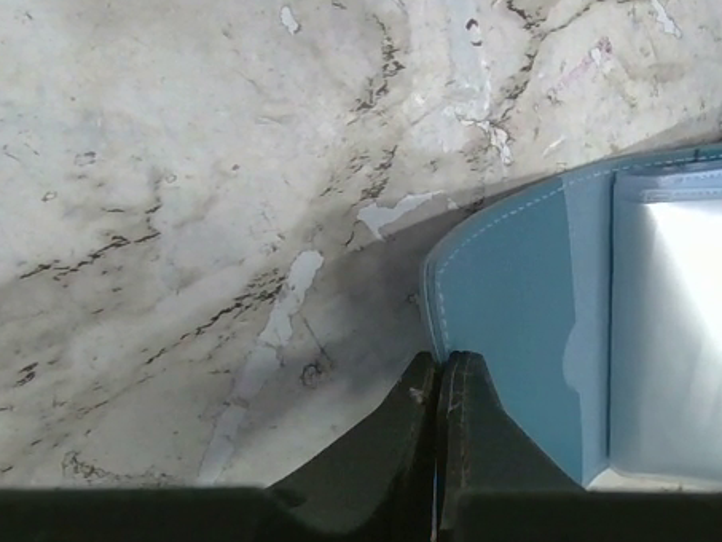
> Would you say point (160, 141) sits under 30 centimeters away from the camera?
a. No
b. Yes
b
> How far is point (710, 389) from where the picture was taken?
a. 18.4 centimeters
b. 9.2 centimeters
a
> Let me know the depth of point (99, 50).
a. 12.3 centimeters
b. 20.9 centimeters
a
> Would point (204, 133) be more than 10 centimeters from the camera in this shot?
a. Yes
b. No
a
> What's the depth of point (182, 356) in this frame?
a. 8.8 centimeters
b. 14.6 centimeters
b
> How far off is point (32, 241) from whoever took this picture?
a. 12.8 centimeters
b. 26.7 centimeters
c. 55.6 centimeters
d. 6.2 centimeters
a
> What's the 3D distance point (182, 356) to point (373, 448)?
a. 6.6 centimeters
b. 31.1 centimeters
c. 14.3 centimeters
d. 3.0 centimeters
a
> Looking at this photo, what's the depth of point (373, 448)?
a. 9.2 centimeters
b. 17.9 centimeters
a
